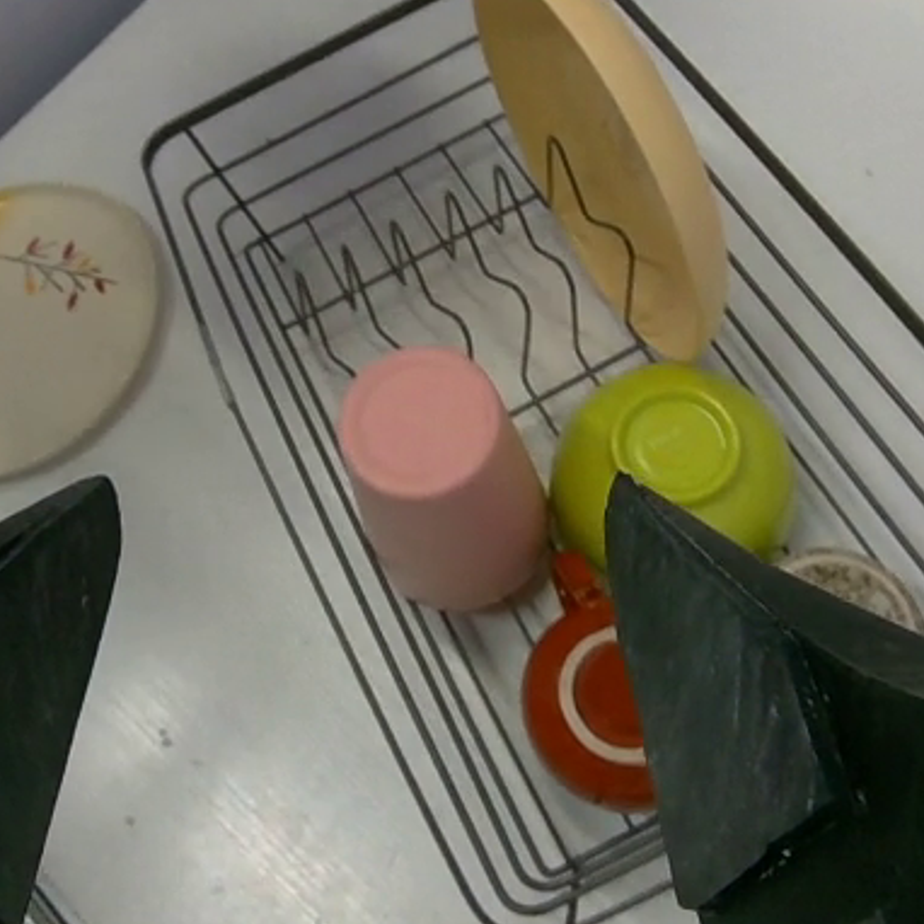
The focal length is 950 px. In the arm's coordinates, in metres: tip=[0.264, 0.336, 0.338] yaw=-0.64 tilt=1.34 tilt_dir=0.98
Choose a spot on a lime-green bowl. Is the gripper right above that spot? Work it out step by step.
Lime-green bowl: pixel (680, 426)
Going straight down, the gripper lands at: (525, 713)
Gap right in the picture ≈ 0.072 m
Gap up in the picture ≈ 0.113 m
Picture right, in the arm's axes = (cos(yaw), sin(yaw)) = (cos(-0.64), sin(-0.64)) = (0.802, -0.597)
Picture up, in the arm's axes = (-sin(yaw), cos(yaw)) = (0.597, 0.802)
Move = gap right · picture right + gap up · picture up = 0.072 · (0.802, -0.597) + 0.113 · (0.597, 0.802) = (0.125, 0.048) m
Target = tip + move = (0.264, 0.336) + (0.125, 0.048) = (0.389, 0.384) m
Length of the move = √(0.125² + 0.048²) = 0.134 m
Lined up (within 0.02 m)? 0.134 ≥ 0.02, so no
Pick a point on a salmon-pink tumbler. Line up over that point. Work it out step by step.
Salmon-pink tumbler: pixel (446, 484)
Going straight down, the gripper lands at: (525, 713)
Gap right in the picture ≈ -0.016 m
Gap up in the picture ≈ 0.067 m
Picture right, in the arm's axes = (cos(yaw), sin(yaw)) = (cos(-0.64), sin(-0.64)) = (0.802, -0.597)
Picture up, in the arm's axes = (-sin(yaw), cos(yaw)) = (0.597, 0.802)
Move = gap right · picture right + gap up · picture up = -0.016 · (0.802, -0.597) + 0.067 · (0.597, 0.802) = (0.027, 0.063) m
Target = tip + move = (0.264, 0.336) + (0.027, 0.063) = (0.291, 0.399) m
Length of the move = √(0.027² + 0.063²) = 0.069 m
Lined up before the move (within 0.02 m)? 0.069 ≥ 0.02, so no
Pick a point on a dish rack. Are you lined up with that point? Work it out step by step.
Dish rack: pixel (354, 214)
Going straight down, the gripper lands at: (525, 713)
Gap right in the picture ≈ -0.094 m
Gap up in the picture ≈ 0.300 m
Picture right, in the arm's axes = (cos(yaw), sin(yaw)) = (cos(-0.64), sin(-0.64)) = (0.802, -0.597)
Picture up, in the arm's axes = (-sin(yaw), cos(yaw)) = (0.597, 0.802)
Move = gap right · picture right + gap up · picture up = -0.094 · (0.802, -0.597) + 0.300 · (0.597, 0.802) = (0.104, 0.297) m
Target = tip + move = (0.264, 0.336) + (0.104, 0.297) = (0.368, 0.633) m
Length of the move = √(0.104² + 0.297²) = 0.315 m
Lined up (within 0.02 m)? 0.315 ≥ 0.02, so no
